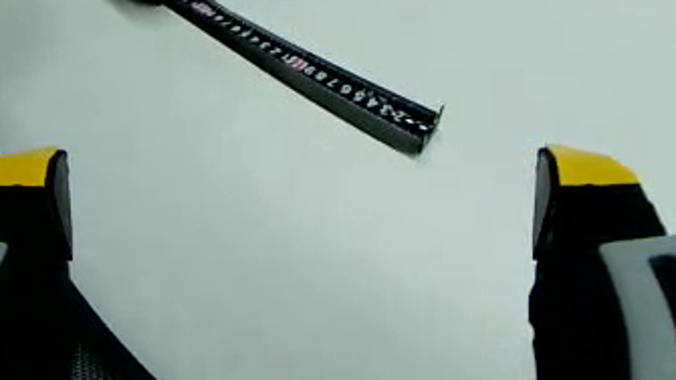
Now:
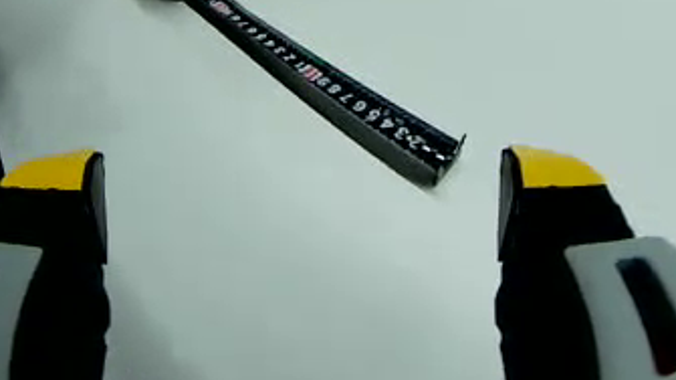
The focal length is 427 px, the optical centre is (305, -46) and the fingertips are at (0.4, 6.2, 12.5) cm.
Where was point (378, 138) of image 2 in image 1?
[366, 116]
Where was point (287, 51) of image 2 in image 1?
[272, 45]
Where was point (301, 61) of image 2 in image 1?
[287, 53]
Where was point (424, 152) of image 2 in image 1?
[408, 124]
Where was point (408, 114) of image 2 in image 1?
[390, 92]
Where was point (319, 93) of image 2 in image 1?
[307, 81]
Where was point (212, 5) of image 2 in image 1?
[194, 7]
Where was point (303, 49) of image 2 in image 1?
[287, 42]
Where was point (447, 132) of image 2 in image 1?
[426, 105]
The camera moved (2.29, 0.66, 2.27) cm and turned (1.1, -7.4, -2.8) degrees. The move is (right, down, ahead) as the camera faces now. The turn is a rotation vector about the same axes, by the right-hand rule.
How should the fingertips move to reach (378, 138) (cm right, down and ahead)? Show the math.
In image 1: (366, 116)
Lens distortion: too large to triangulate
Estimated depth ≈ 20.9 cm
Right of the camera ≈ 3.8 cm
Down from the camera ≈ 9.7 cm
Offset = (right, down, depth) − fingertips = (3.8, 9.7, 20.9) − (0.4, 6.2, 12.5) = (3.4, 3.5, 8.4) cm
Would closing now pinch that exact spot? no
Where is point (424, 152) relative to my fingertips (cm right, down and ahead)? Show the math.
In image 1: (408, 124)
Lens distortion: too large to triangulate
Estimated depth ≈ 19.6 cm
Right of the camera ≈ 6.1 cm
Down from the camera ≈ 10.1 cm
Offset = (right, down, depth) − fingertips = (6.1, 10.1, 19.6) − (0.4, 6.2, 12.5) = (5.7, 3.9, 7.1) cm
Would closing now pinch that exact spot? no
